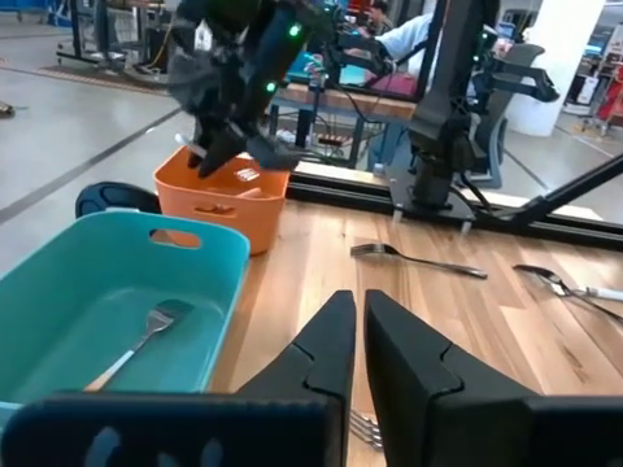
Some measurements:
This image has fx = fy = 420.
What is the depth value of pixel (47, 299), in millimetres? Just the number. 317
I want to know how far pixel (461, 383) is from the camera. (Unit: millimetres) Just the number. 60
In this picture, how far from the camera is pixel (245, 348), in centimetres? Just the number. 36.0
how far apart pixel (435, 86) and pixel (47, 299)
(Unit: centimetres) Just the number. 52.0
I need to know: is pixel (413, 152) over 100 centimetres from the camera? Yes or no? No.
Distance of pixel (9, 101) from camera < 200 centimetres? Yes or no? No.
